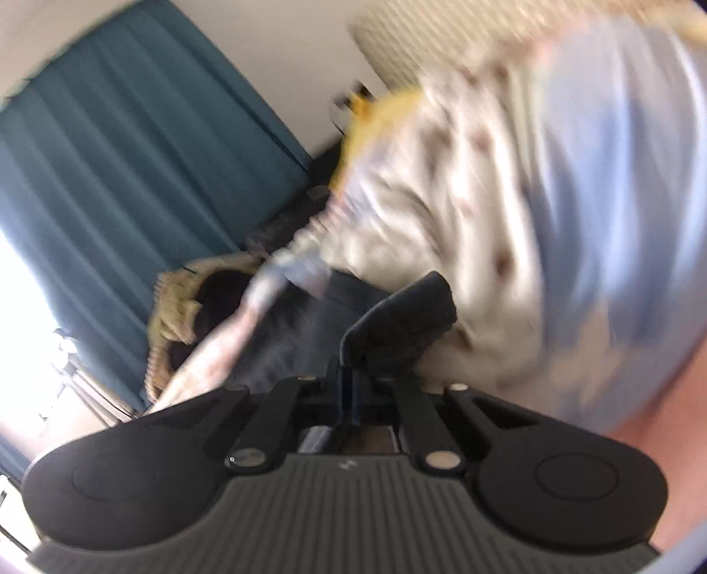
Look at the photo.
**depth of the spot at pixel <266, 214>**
Roughly 178.2 cm from the viewpoint.

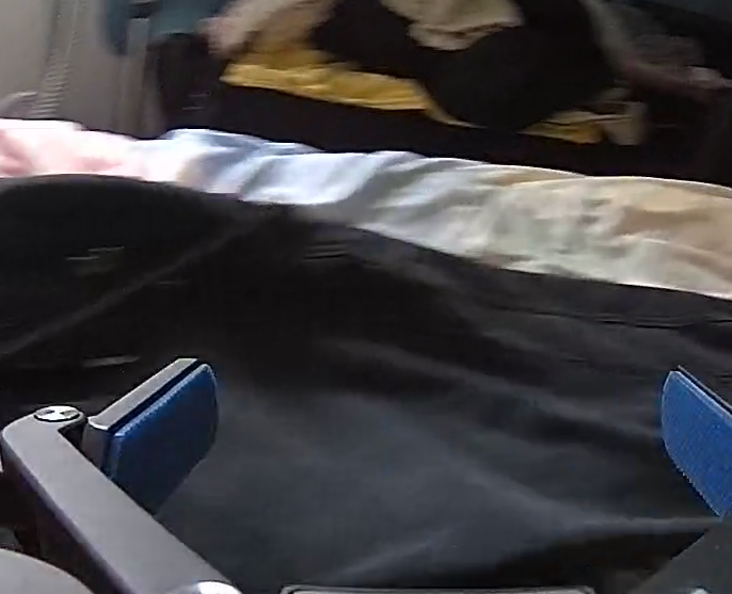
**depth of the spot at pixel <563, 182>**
Roughly 73.1 cm from the viewpoint.

